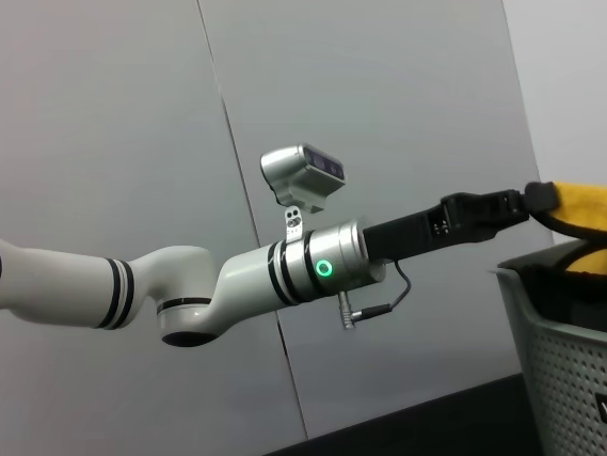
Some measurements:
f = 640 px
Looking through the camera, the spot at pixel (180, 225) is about 777 mm away.
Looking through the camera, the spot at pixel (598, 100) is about 723 mm away.
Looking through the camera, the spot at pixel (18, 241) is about 744 mm away.
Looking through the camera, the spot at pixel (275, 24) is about 790 mm away.
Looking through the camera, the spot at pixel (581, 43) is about 727 mm away.
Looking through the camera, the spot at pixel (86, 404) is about 766 mm away.
